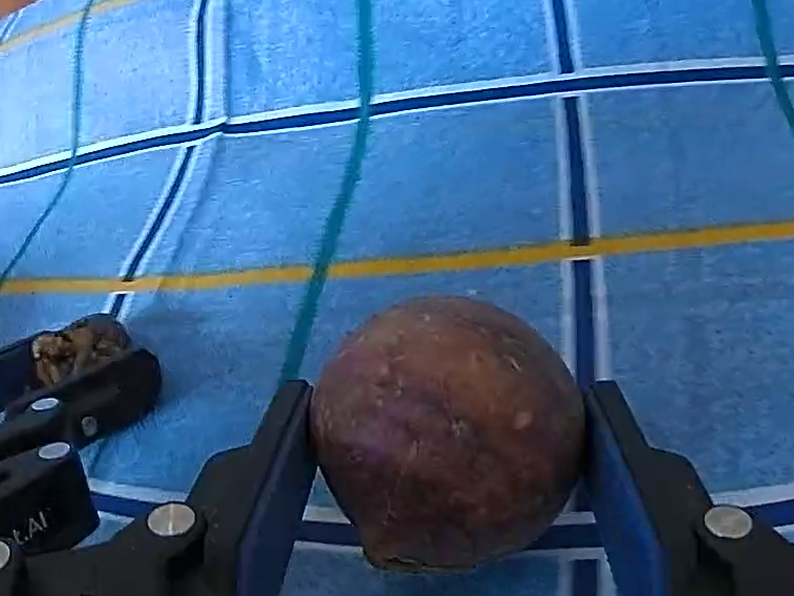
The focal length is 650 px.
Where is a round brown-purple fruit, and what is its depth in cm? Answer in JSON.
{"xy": [448, 435], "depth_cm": 9.3}
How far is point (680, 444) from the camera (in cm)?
12.9
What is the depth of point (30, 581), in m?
0.062
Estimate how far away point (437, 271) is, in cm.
18.2
